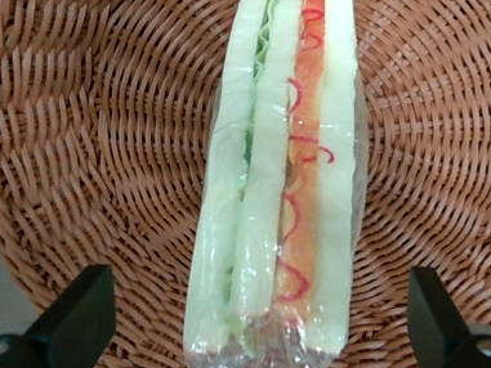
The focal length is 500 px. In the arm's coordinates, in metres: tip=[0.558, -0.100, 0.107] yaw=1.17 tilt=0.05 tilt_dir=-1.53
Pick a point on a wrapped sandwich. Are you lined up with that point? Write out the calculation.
Wrapped sandwich: at (280, 197)
Where the gripper would land: (265, 273)
Offset right in the image ≈ 0.005 m
Offset up in the image ≈ 0.026 m
Image right, in the arm's axes = (cos(yaw), sin(yaw)) = (cos(1.17), sin(1.17)) = (0.390, 0.921)
Image up, in the arm's axes = (-sin(yaw), cos(yaw)) = (-0.921, 0.390)
Move = offset right * image right + offset up * image up = 0.005 * (0.390, 0.921) + 0.026 * (-0.921, 0.390) = (-0.022, 0.015) m
Goal = tip + move = (0.558, -0.100) + (-0.022, 0.015) = (0.536, -0.085) m
Distance to move = sqrt((-0.022)^2 + 0.015^2) = 0.027 m
Lined up (within 0.02 m)? 0.027 >= 0.02, so no
